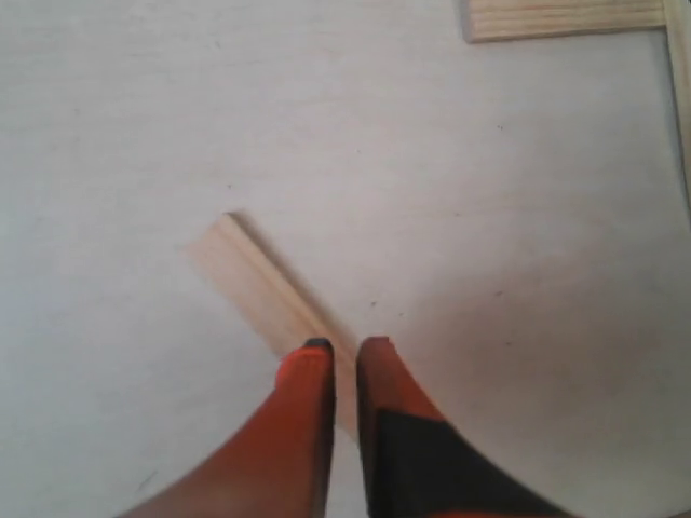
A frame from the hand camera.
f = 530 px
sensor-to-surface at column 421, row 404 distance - 0.088 metres
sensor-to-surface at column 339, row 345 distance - 0.179 metres
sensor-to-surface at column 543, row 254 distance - 0.203 metres
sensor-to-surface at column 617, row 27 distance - 0.210 metres
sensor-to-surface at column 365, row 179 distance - 0.184 metres
